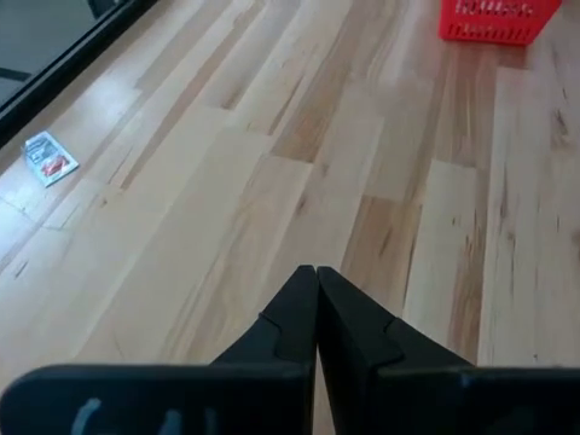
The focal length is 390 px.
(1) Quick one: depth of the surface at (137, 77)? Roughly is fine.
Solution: Approximately 40cm.
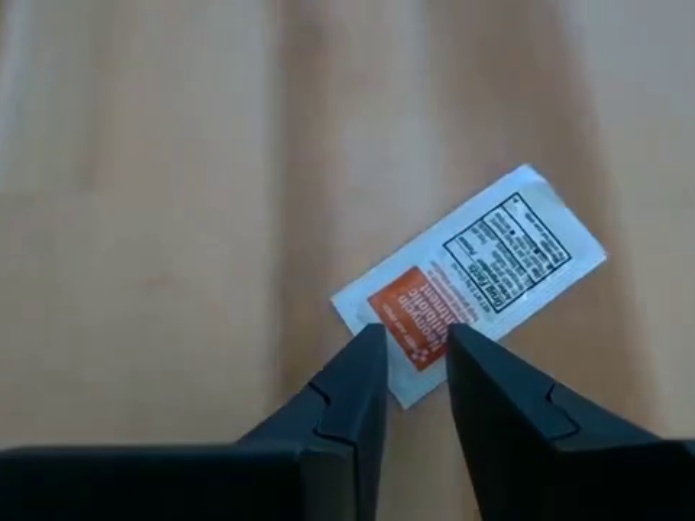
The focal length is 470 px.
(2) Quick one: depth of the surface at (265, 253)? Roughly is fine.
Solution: Approximately 12cm.
